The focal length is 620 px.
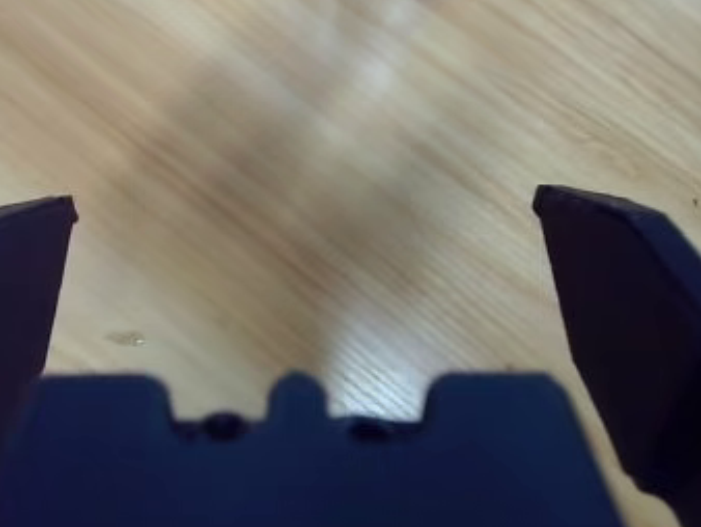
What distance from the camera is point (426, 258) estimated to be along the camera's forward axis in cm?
22.9

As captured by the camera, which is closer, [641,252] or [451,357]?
[641,252]

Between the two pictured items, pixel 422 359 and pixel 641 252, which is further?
pixel 422 359

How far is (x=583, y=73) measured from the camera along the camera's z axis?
234 mm

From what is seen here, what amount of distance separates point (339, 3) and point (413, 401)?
0.150m

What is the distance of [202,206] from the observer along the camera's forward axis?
222 mm

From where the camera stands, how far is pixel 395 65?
0.751 feet

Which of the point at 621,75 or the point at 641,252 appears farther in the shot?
the point at 621,75

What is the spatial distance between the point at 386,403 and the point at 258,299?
6.0 cm

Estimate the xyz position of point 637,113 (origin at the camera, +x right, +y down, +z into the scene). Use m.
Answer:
(0.106, -0.056, 0.236)

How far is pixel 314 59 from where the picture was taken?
0.744 ft

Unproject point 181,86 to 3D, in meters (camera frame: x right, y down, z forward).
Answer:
(-0.063, -0.066, 0.223)

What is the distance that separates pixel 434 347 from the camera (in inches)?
8.99

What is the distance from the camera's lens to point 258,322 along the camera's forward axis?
22.3cm

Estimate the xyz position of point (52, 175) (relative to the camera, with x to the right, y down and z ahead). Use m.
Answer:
(-0.110, -0.033, 0.218)

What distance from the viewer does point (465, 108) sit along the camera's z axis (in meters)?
0.231

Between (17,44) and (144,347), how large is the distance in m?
0.123

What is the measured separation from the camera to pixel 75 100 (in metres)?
0.219

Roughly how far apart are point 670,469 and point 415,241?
0.471ft

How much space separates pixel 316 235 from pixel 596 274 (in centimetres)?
13.2

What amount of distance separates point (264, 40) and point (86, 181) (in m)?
0.085
